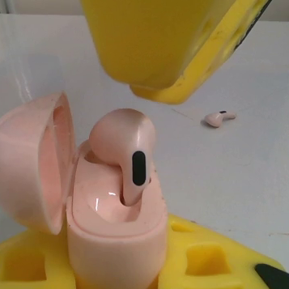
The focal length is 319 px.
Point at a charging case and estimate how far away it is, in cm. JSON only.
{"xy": [117, 244], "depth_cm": 5.6}
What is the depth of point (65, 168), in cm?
7.8
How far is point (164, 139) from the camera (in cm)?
29.2
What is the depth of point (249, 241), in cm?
19.9
